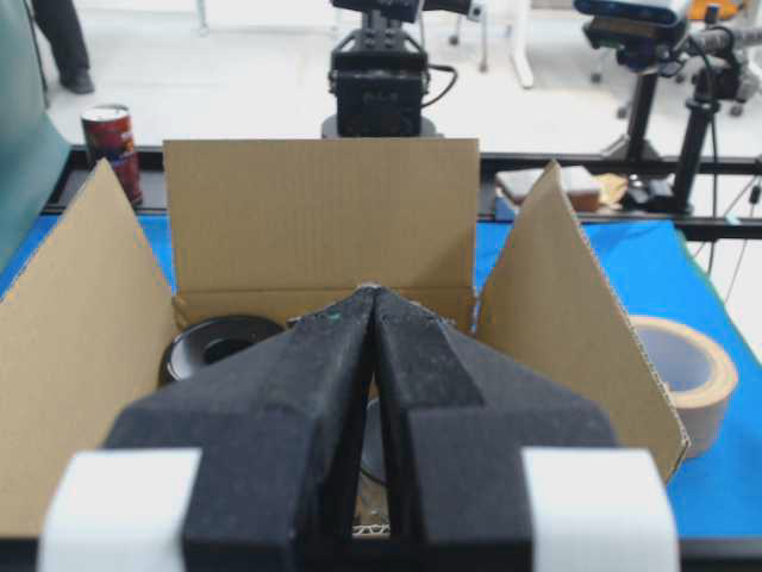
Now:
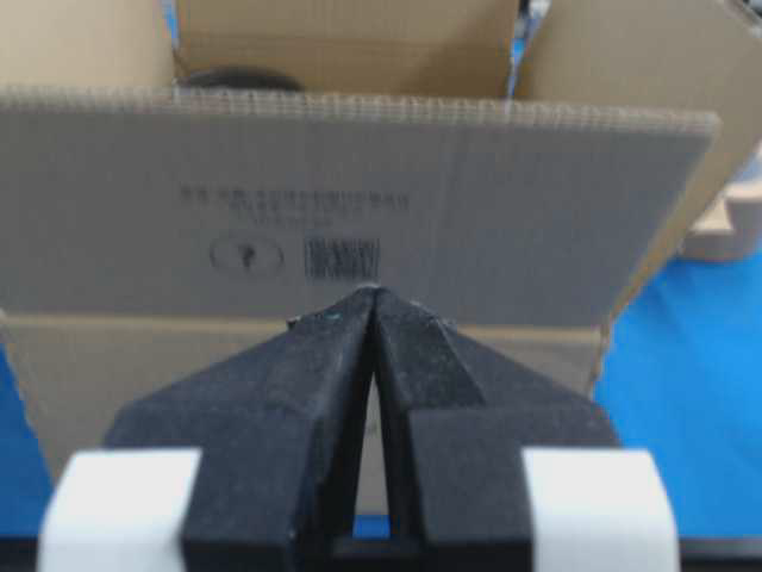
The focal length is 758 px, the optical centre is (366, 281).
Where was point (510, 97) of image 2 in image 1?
[476, 321]
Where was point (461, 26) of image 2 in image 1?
[427, 270]
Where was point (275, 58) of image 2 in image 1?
[264, 304]
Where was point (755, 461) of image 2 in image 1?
out of view
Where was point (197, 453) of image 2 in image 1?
on the gripper
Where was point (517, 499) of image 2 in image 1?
on the gripper
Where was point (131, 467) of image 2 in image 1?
on the gripper
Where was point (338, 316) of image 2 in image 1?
on the gripper
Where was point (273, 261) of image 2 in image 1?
out of view
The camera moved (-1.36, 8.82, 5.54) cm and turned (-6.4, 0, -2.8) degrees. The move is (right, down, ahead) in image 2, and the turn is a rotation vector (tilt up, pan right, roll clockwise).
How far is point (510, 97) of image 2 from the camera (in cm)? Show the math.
In image 1: (476, 321)
Lens distortion: small
With the camera's turn undone = (476, 321) rotated by (6.4, 0, 2.8) degrees = (476, 242)
Parallax in y = 242 - 97 = 145 px
Pixels from centre = 242 - 281 = -39 px
Depth = (focal length · move down - pixels from centre · move ahead) / parallax = (758 · 8.82 - (-39) · 5.54) / 145 = (6685.56 - (-216.06)) / 145 = 6901.62 / 145 = 47.6 cm
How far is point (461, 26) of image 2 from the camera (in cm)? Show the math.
In image 1: (427, 270)
Lens distortion: small
With the camera's turn undone = (427, 270) rotated by (6.4, 0, 2.8) degrees = (430, 188)
Parallax in y = 188 - 26 = 162 px
Pixels from centre = 188 - 281 = -93 px
Depth = (focal length · move down - pixels from centre · move ahead) / parallax = (758 · 8.82 - (-93) · 5.54) / 162 = (6685.56 - (-515.22)) / 162 = 7200.78 / 162 = 44.4 cm
